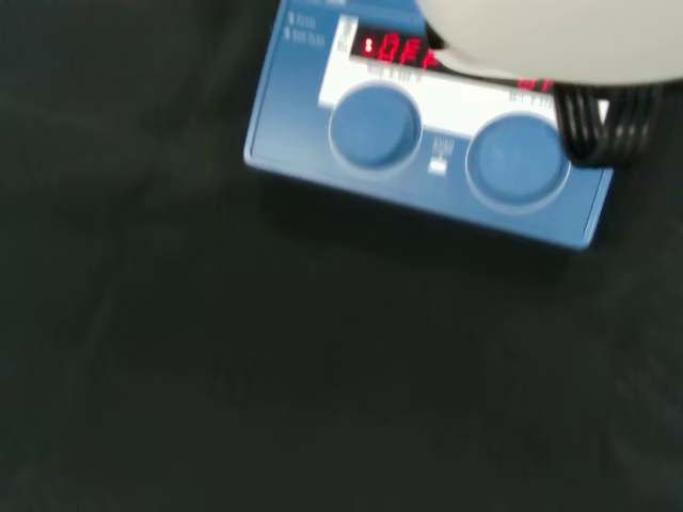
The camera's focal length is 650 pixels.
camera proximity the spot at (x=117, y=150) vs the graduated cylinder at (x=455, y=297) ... no graduated cylinder visible
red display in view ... yes
